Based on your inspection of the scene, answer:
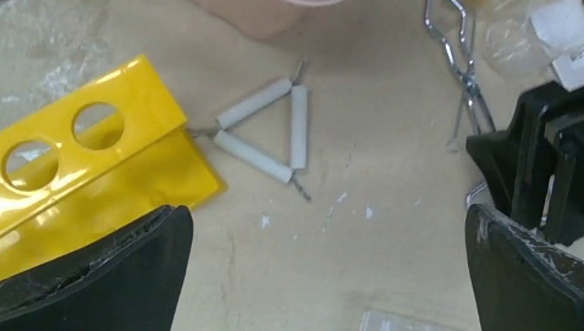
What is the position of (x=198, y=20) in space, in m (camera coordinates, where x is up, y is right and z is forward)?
(0.097, -0.061, 0.351)

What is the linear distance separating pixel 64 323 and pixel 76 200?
240mm

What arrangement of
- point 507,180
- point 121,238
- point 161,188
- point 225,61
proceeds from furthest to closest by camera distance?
point 225,61
point 161,188
point 507,180
point 121,238

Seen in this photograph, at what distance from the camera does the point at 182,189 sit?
0.326 m

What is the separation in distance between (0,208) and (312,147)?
0.607 feet

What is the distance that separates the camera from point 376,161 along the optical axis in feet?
1.200

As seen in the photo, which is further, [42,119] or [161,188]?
[161,188]

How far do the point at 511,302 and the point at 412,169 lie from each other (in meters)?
0.269

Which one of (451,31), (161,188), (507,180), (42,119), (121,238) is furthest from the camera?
(451,31)

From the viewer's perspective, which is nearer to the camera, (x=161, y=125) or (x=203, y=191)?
(x=161, y=125)

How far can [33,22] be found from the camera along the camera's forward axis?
13.10 inches

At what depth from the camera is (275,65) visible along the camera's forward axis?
35.8 centimetres

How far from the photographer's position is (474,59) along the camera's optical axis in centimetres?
38.8

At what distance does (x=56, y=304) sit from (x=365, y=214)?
288 millimetres

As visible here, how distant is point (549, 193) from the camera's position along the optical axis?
26.9cm

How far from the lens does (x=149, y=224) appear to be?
128 mm

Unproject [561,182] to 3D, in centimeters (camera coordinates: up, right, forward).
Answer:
(-0.9, 13.1, 24.2)

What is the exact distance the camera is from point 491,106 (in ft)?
1.270

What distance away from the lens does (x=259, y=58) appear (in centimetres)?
35.7

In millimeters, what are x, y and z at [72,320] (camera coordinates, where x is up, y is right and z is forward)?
(-25, -35, 92)

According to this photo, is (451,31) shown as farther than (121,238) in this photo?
Yes

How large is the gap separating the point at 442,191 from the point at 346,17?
0.144 m

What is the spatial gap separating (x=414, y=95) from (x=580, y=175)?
159 millimetres
